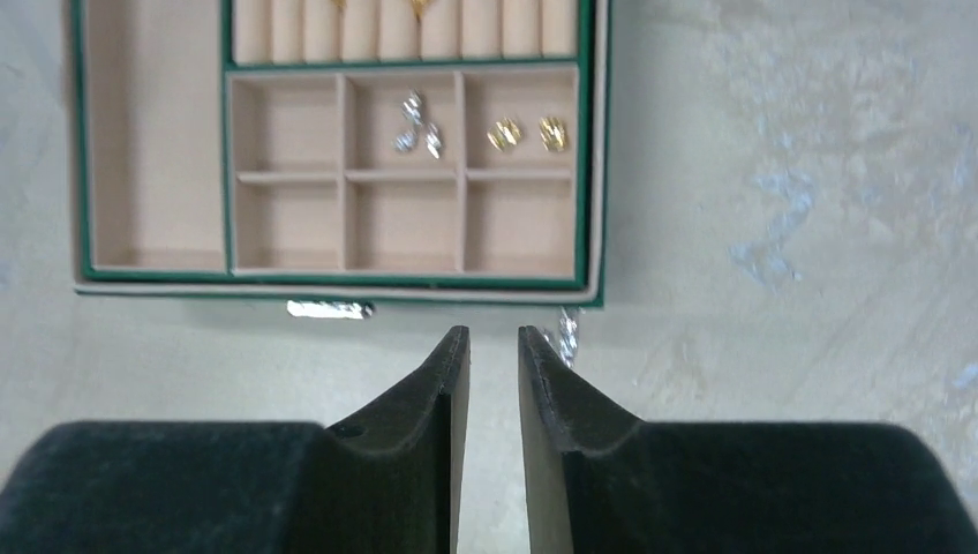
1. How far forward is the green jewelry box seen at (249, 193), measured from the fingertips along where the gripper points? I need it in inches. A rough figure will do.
~3in.
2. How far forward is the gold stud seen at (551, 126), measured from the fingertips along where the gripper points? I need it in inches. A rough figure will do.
~4in.
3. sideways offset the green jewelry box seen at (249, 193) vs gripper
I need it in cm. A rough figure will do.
10cm left.
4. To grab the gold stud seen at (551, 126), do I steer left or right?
Right.
